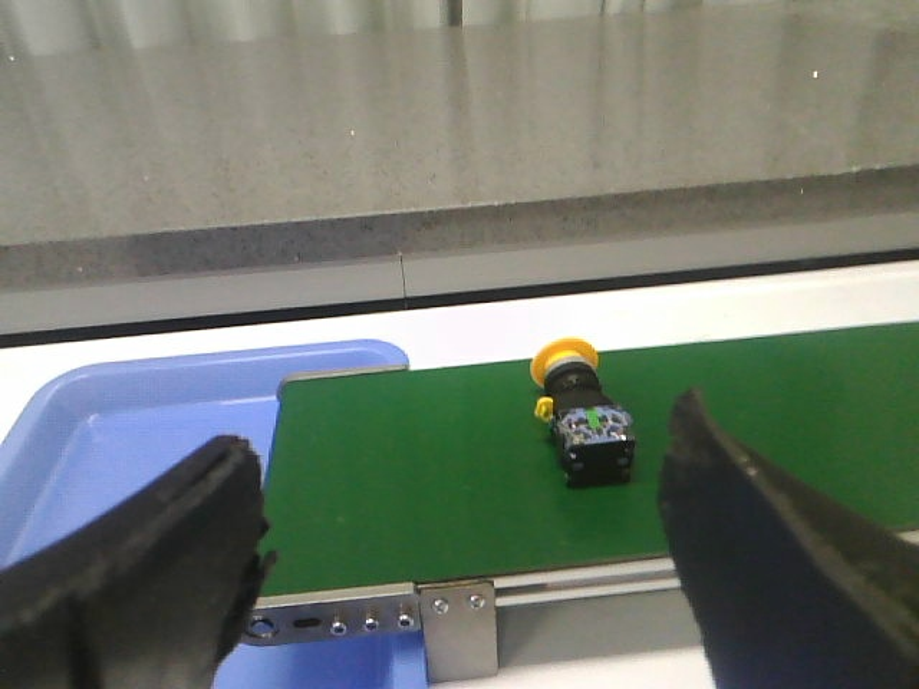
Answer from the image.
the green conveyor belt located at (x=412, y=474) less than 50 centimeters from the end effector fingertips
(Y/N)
Y
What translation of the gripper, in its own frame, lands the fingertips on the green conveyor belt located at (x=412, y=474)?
left by 2.1 centimeters, down by 13.0 centimeters and forward by 21.3 centimeters
